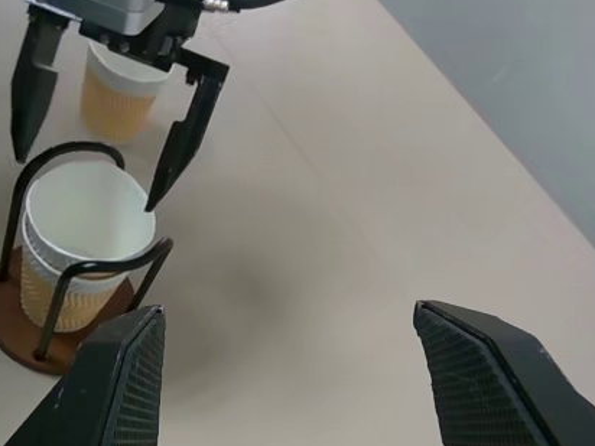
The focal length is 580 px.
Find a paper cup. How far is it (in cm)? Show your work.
Position in the image: (123, 87)
Edges: (84, 84), (147, 111)
Size in the image = sqrt((147 - 84)^2 + (111 - 84)^2) = 69 px
Real size ≈ 5.6 cm
Distance from the camera = focal length * real size / size in the image = 580 * 5.6 / 69 = 47.1 cm
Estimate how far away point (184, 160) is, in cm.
29.9
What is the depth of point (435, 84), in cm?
84.1
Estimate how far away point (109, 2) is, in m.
0.22
